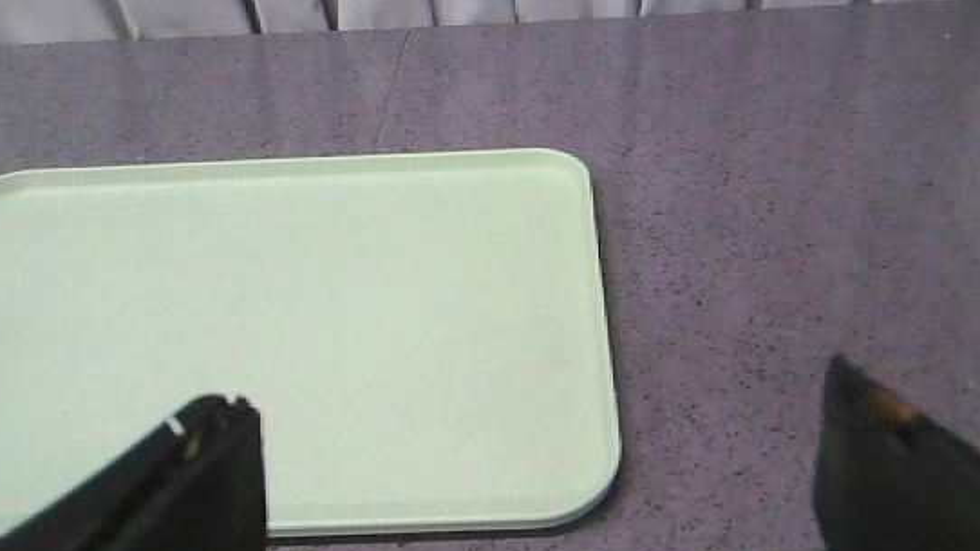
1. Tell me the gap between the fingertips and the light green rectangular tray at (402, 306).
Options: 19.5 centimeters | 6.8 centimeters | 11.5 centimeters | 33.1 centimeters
33.1 centimeters
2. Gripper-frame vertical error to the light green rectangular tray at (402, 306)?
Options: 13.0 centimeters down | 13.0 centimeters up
13.0 centimeters down
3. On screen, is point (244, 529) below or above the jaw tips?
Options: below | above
below
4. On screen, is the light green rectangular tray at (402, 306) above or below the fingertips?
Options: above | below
above
